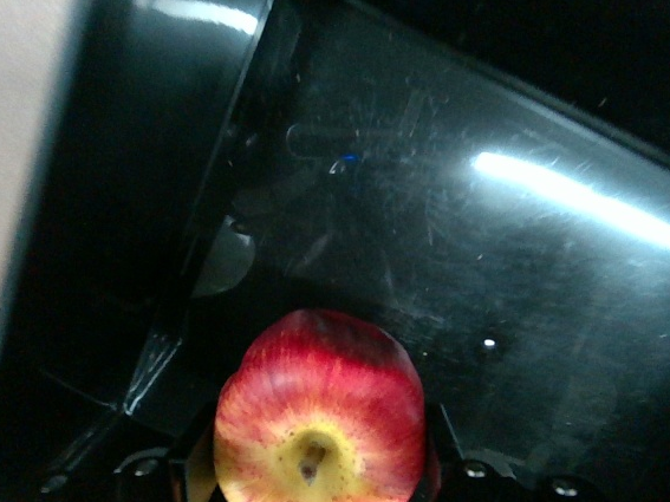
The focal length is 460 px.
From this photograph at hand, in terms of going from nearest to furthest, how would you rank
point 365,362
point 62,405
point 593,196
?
1. point 365,362
2. point 62,405
3. point 593,196

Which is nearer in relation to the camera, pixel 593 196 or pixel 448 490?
pixel 448 490

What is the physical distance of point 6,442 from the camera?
141mm

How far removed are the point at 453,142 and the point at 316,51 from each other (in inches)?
2.65

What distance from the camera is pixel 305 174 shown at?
200mm

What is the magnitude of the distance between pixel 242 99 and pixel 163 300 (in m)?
0.099

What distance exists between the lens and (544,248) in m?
0.200

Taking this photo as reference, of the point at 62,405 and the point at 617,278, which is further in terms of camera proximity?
the point at 617,278

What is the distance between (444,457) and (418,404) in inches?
0.79

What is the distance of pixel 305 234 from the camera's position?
20.6 centimetres

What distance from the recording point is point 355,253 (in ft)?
0.677

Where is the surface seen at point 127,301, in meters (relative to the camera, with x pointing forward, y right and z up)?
(0.182, -0.082, -0.020)

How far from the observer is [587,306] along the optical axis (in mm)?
205

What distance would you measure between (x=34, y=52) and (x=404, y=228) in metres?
0.172

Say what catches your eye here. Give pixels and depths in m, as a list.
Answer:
- apple (319, 442): 0.129 m

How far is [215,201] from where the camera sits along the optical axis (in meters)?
0.205

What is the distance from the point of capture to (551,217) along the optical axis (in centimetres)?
19.7

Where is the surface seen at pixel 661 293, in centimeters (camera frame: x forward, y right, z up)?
(20.1, 14.9, -1.9)
